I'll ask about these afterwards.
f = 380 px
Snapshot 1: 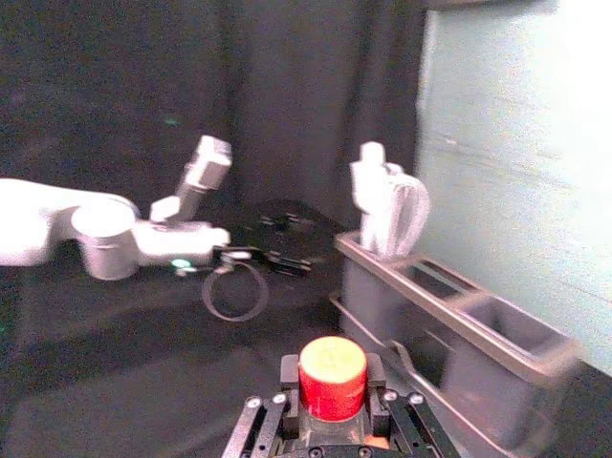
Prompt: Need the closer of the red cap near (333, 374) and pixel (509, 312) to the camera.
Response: the red cap near (333, 374)

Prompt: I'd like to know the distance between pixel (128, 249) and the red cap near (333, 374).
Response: about 14.8 in

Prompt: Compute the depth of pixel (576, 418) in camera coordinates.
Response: about 15.7 in

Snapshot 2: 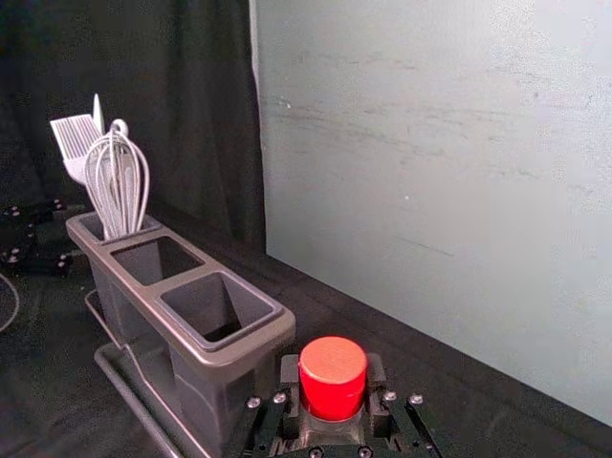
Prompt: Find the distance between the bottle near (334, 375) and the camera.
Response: about 5.5 in

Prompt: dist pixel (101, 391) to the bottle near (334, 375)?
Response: about 12.4 in

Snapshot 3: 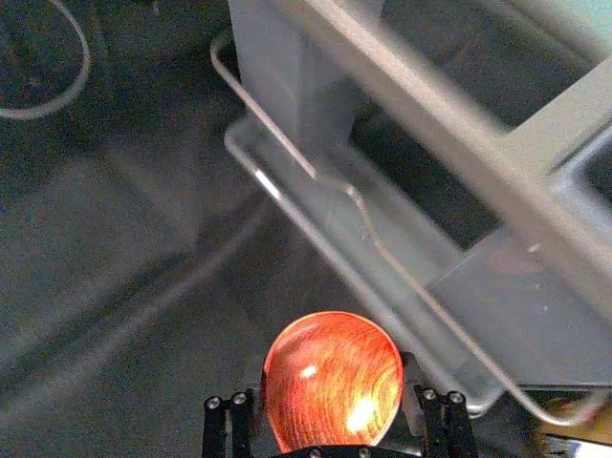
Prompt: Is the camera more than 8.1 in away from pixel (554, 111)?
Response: no

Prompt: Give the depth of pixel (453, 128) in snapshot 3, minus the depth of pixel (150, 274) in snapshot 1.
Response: -20.8 in

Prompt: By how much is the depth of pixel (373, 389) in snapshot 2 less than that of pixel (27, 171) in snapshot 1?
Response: 23.5 in

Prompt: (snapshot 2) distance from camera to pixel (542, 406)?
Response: about 13.7 in

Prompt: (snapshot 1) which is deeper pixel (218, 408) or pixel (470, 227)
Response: pixel (470, 227)

